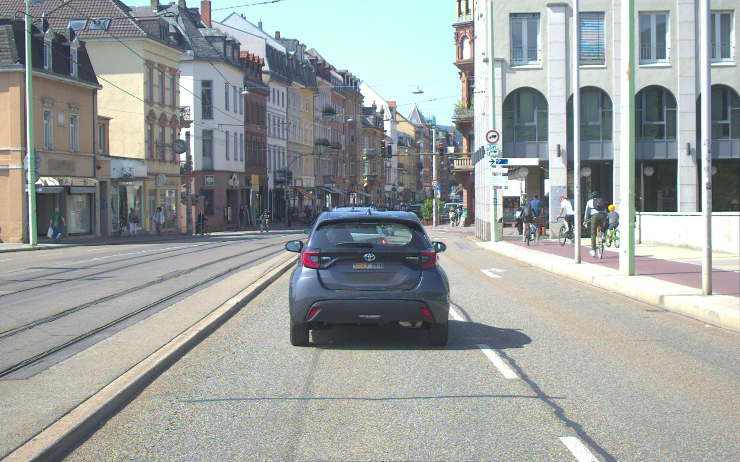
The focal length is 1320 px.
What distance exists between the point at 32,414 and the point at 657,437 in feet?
14.3

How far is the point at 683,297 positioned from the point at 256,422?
488 inches

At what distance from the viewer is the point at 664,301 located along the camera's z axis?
21.1 m

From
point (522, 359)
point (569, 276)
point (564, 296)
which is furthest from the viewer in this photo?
point (569, 276)

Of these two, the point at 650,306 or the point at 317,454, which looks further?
the point at 650,306

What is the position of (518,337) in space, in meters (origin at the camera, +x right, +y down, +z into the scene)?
(1.81, 1.32, 15.83)

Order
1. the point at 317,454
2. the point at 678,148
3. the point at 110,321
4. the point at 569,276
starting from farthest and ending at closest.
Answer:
the point at 678,148 → the point at 569,276 → the point at 110,321 → the point at 317,454

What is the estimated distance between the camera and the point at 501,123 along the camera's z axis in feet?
193

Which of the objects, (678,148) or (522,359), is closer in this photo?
(522,359)

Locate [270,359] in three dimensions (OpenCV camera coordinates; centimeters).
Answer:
(-98, 134, 1337)

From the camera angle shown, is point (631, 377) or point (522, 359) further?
point (522, 359)

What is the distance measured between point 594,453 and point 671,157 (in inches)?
2047

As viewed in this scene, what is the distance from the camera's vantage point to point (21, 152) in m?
61.5

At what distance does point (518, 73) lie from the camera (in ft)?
193

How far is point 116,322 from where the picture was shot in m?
17.1

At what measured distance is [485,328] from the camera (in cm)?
1697

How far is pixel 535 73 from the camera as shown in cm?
5873

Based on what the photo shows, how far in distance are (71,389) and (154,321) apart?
6.58 meters

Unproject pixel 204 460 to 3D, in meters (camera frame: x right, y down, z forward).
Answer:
(-0.99, 1.42, 8.05)

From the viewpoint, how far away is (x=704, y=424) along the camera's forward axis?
30.7ft

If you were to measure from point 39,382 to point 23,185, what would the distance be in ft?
171

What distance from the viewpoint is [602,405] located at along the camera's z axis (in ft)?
34.0

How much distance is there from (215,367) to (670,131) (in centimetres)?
4890
